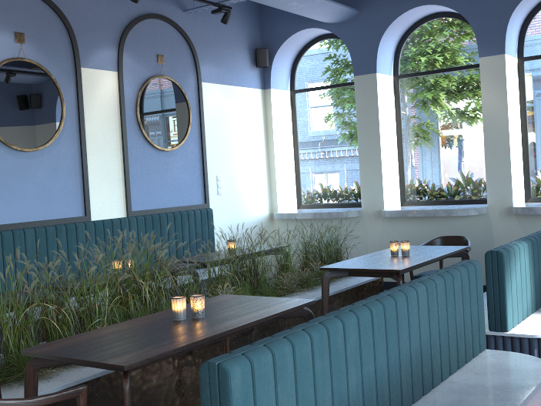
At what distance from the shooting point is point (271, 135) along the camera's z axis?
932 centimetres

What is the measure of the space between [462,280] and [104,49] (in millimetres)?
4934

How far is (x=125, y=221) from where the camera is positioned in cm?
718

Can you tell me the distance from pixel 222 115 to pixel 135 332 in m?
5.48

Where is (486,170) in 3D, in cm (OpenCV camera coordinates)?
(244, -36, 760)

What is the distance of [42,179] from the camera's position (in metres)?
6.48

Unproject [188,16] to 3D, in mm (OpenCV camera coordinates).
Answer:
(-978, -2218, 8139)

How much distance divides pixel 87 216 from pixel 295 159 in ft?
11.9

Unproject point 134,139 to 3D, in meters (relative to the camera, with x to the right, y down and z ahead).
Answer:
(-1.46, -0.69, 7.41)

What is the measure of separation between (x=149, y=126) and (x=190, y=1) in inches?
68.1

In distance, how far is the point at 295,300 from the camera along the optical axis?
3985 mm

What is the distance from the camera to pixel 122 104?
23.8 feet

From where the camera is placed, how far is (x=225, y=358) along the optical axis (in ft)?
6.68

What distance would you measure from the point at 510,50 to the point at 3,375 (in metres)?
6.23

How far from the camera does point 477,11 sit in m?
7.53

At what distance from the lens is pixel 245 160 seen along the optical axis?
895 cm

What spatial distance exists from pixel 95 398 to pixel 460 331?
200 cm

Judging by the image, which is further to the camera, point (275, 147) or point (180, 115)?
point (275, 147)

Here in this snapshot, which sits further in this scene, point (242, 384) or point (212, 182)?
point (212, 182)

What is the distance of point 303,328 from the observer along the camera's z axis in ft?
7.76

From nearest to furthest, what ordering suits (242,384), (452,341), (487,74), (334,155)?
(242,384), (452,341), (487,74), (334,155)

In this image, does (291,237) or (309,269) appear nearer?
(309,269)

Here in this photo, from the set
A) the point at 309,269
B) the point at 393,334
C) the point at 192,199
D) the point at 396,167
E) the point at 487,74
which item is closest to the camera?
the point at 393,334
